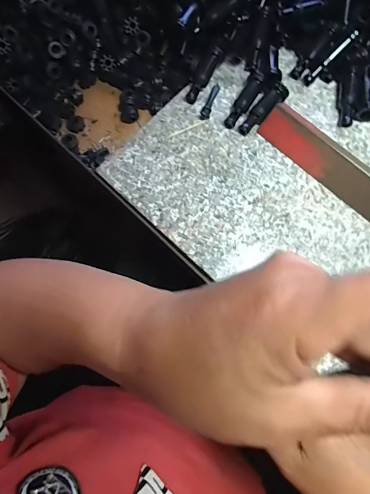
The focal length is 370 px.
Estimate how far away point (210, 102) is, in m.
0.408
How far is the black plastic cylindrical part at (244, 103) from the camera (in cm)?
40.6
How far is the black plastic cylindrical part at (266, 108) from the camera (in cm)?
40.2
